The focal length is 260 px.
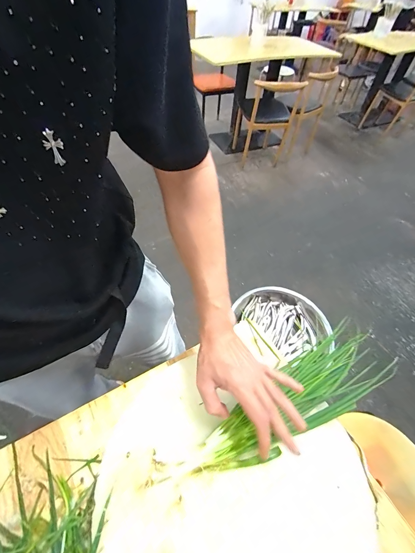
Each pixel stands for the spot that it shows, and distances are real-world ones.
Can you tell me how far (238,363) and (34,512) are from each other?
1.125 ft

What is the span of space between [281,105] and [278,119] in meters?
0.124

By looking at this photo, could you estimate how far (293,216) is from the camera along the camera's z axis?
6.063ft

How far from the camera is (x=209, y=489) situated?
35.3cm

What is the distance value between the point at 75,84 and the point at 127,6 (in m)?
0.062

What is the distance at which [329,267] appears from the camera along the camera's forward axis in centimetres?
162.7

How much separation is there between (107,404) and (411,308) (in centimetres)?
167.1

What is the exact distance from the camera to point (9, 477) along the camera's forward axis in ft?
1.219

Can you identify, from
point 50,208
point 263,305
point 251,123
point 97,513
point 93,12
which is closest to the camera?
point 93,12

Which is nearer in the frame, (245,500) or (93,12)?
(93,12)

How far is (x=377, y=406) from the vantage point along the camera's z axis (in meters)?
1.150

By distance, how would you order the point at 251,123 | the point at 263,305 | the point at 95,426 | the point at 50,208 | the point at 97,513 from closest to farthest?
1. the point at 50,208
2. the point at 97,513
3. the point at 95,426
4. the point at 263,305
5. the point at 251,123

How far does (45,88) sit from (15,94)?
0.021 m

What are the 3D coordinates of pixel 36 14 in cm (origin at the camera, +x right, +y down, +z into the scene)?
(-10.7, -16.4, 16.0)

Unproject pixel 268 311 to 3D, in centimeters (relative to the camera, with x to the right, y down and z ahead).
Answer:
(31.0, 17.7, 130.2)

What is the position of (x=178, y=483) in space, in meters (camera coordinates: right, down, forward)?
(-0.039, 0.282, 0.348)

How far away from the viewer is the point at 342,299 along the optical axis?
152.4 cm

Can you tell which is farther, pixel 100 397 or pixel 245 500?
pixel 100 397

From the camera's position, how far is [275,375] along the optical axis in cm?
37.6

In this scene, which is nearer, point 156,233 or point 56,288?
point 56,288

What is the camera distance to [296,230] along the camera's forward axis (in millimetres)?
1785

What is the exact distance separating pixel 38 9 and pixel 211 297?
300mm

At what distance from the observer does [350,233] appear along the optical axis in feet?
5.710
